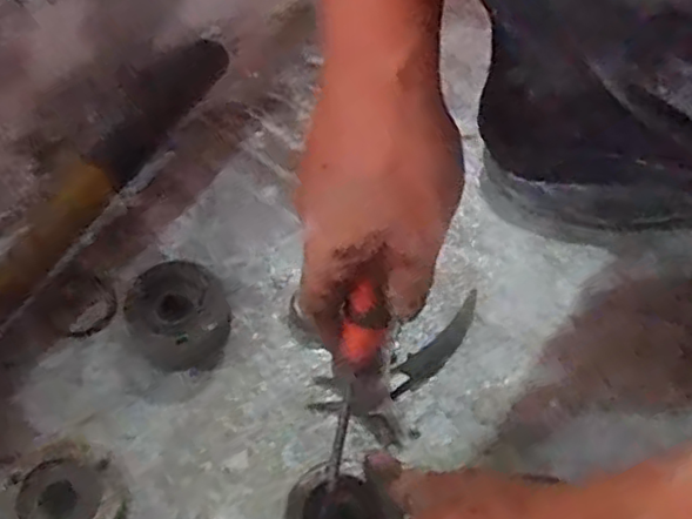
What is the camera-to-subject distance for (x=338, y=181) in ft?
1.02

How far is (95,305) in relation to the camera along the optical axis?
51.5 cm

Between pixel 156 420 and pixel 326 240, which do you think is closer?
pixel 326 240

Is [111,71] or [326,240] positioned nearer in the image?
[326,240]

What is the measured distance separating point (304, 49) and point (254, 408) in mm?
318

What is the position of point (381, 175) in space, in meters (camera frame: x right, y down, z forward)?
(0.014, -0.034, 0.301)

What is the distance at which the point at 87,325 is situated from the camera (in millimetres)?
506

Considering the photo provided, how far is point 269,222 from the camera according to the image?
57.3 centimetres

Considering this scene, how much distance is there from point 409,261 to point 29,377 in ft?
0.94

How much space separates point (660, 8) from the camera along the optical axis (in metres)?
0.24

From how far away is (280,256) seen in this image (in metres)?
0.55

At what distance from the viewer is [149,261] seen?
0.55 meters

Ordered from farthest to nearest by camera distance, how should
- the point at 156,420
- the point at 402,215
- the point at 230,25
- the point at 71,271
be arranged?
1. the point at 230,25
2. the point at 71,271
3. the point at 156,420
4. the point at 402,215

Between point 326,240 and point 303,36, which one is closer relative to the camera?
point 326,240

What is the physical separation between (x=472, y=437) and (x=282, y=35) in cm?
36.4

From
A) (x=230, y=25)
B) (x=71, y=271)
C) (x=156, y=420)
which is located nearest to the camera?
(x=156, y=420)

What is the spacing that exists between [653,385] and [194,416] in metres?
0.31

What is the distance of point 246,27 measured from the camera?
631 mm

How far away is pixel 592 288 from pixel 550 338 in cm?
5.5

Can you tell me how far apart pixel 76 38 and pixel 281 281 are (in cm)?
22.3

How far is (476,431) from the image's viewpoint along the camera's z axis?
1.611 feet

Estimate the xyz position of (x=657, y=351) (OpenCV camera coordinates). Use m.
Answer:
(0.218, 0.064, 0.532)

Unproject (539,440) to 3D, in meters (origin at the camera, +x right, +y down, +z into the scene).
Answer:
(0.124, 0.117, 0.488)
